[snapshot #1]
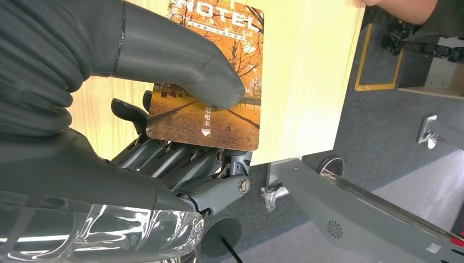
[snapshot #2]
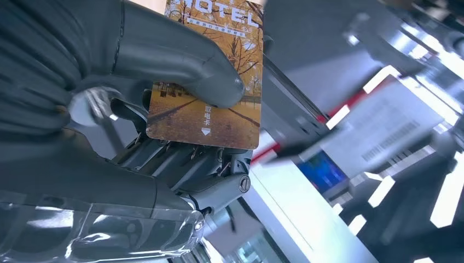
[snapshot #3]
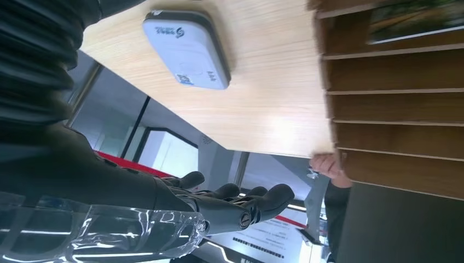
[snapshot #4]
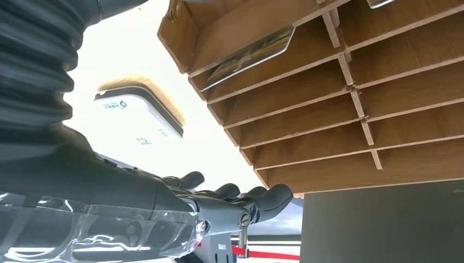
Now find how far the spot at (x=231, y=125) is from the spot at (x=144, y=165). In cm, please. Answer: 45.9
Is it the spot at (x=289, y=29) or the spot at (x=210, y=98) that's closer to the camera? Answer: spot at (x=289, y=29)
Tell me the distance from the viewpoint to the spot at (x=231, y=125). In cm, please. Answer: 19.4
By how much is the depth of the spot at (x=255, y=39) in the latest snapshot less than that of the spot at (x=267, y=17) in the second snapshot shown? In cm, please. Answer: 179.2
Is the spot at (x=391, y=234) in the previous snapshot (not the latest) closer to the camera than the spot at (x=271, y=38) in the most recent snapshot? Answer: no
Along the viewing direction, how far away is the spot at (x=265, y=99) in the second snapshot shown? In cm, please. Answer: 142.9
